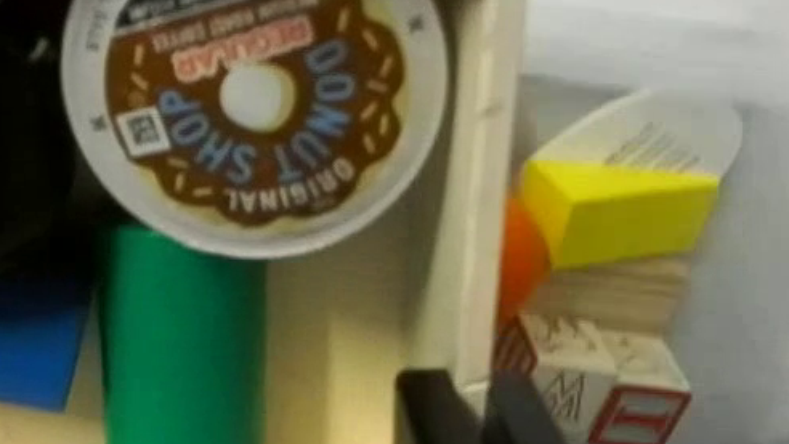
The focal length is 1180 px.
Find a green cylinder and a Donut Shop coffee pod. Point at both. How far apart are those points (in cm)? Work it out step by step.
Green cylinder: pixel (183, 382), depth ~ 20.2 cm
Donut Shop coffee pod: pixel (255, 157), depth ~ 15.7 cm
Offset in the image plane ~ 3.5 cm
Depth offset = 20.2 - 15.7 = 4.5 cm
Total distance = sqrt(offset in the image plane**2 + depth offset**2) = sqrt(3.5**2 + 4.5**2) = 5.7 cm
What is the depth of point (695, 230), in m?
0.396
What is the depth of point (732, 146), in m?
0.383
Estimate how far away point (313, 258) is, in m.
0.215
